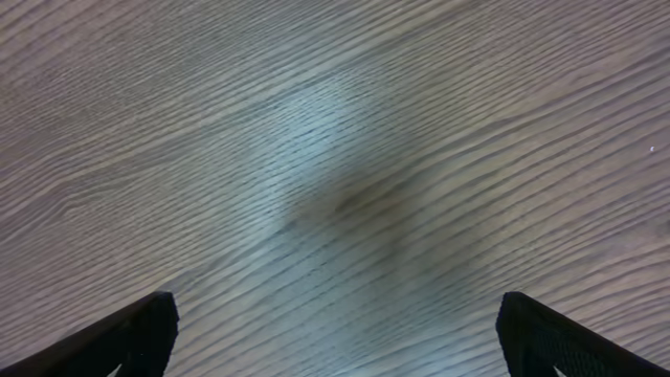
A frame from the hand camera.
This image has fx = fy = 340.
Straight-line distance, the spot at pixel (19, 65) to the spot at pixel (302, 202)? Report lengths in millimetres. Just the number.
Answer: 231
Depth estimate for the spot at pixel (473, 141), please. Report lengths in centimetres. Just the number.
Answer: 24.2
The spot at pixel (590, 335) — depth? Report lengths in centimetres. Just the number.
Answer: 6.6
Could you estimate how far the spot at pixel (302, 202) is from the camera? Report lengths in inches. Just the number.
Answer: 9.8
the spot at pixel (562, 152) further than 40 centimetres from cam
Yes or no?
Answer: No.
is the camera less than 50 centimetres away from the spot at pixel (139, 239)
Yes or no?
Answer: Yes.
